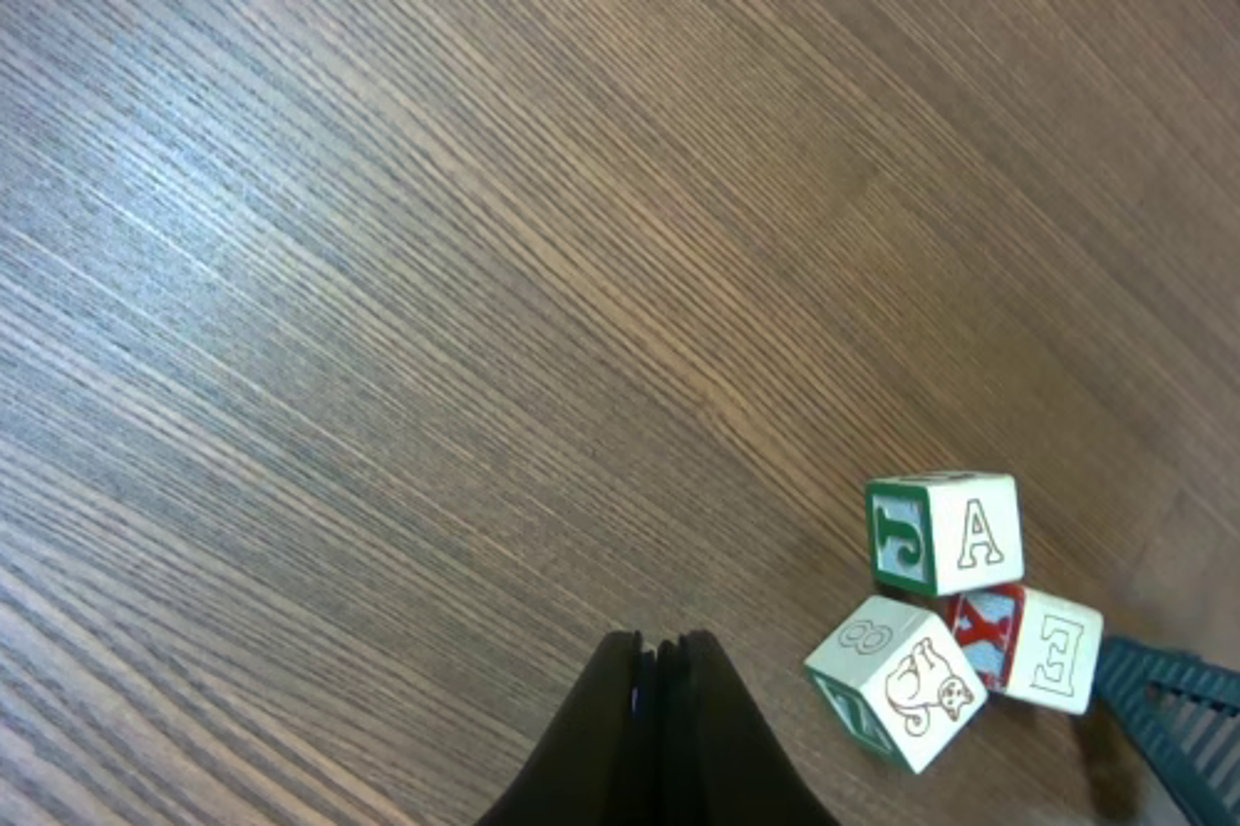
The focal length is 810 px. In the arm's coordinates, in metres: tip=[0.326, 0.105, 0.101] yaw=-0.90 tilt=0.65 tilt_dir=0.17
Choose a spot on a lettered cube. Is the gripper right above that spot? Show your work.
Lettered cube: at (946, 514)
Where the gripper would land: (507, 565)
Offset right in the image: about 0.112 m
Offset up in the image: about 0.014 m
Image right, in the arm's axes = (cos(yaw), sin(yaw)) = (cos(-0.90), sin(-0.90)) = (0.622, -0.783)
Image up, in the arm's axes = (-sin(yaw), cos(yaw)) = (0.783, 0.622)
Move = offset right * image right + offset up * image up = 0.112 * (0.622, -0.783) + 0.014 * (0.783, 0.622) = (0.081, -0.079) m
Target = tip + move = (0.326, 0.105) + (0.081, -0.079) = (0.407, 0.026) m
Length of the move = sqrt(0.081^2 + (-0.079)^2) = 0.113 m
Lined up (within 0.02 m)? 0.113 >= 0.02, so no
